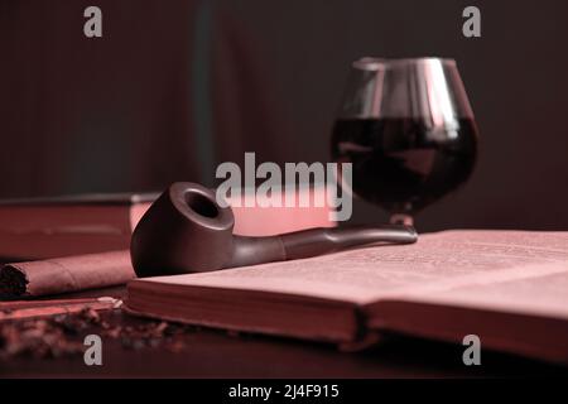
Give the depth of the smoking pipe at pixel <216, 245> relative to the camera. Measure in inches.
26 in
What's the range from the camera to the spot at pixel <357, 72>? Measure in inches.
29 in
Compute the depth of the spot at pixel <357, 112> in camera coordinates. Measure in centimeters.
73 cm
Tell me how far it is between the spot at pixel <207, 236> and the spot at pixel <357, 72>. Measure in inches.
6 in
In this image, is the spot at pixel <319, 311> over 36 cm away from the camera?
Yes
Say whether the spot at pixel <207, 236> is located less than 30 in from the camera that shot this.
Yes
